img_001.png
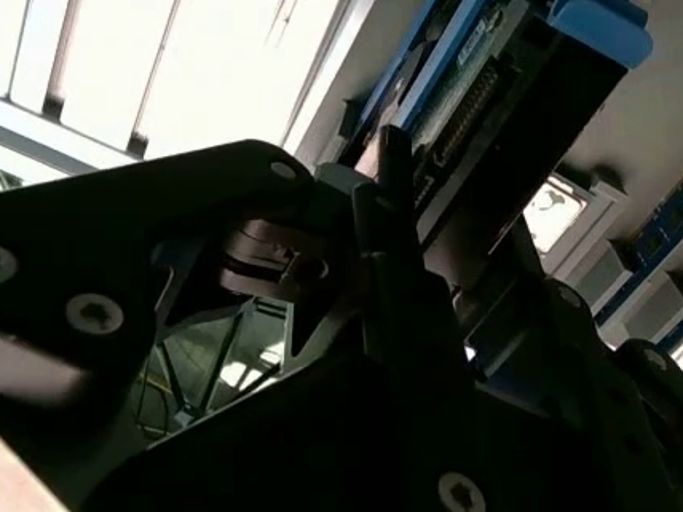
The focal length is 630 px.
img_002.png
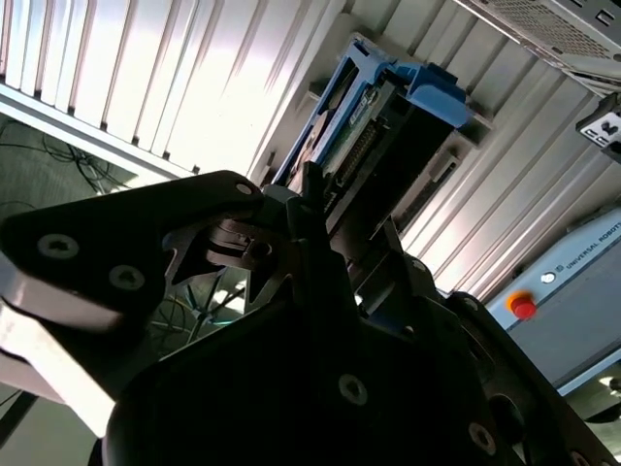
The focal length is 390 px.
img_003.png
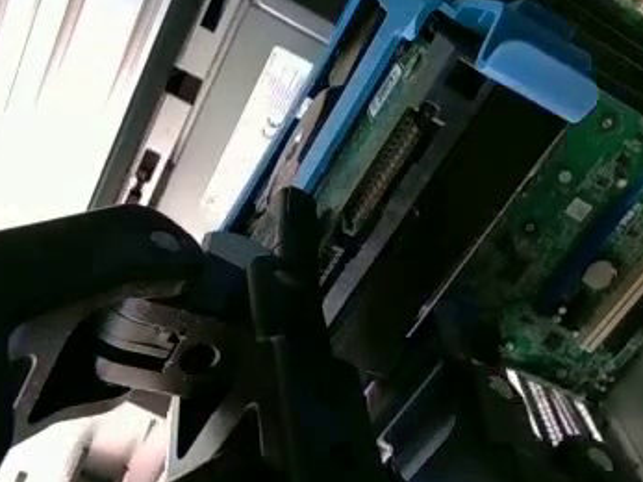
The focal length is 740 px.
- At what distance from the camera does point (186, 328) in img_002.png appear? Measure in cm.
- The camera is 176.8 centimetres from point (186, 328) in img_002.png.
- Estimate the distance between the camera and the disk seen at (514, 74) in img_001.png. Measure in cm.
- The camera is 11.1 centimetres from the disk seen at (514, 74) in img_001.png.
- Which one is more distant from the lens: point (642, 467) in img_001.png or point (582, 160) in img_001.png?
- The more distant is point (582, 160) in img_001.png.
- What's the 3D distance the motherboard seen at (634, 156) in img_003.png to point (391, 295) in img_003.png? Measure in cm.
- 36.3 centimetres or so.
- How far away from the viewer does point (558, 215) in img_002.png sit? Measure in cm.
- 49.5 centimetres from the camera.
